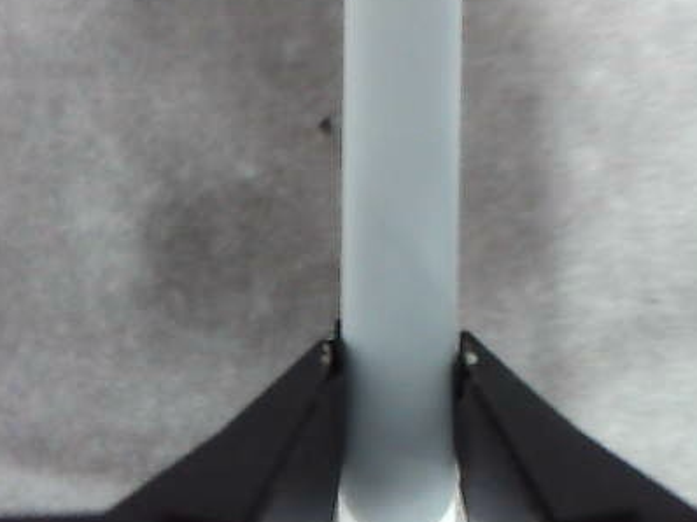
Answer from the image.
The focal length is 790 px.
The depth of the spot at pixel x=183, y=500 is 0.084 meters.
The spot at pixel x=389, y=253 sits 0.114 meters from the camera.
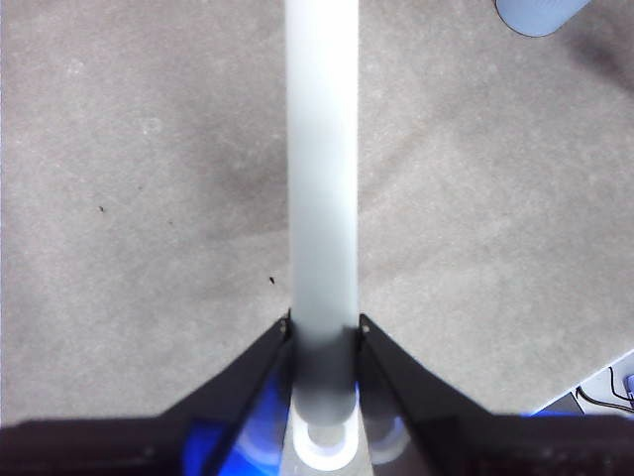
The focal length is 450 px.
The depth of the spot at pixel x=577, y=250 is 0.310 meters.
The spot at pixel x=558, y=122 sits 0.331 meters from the camera.
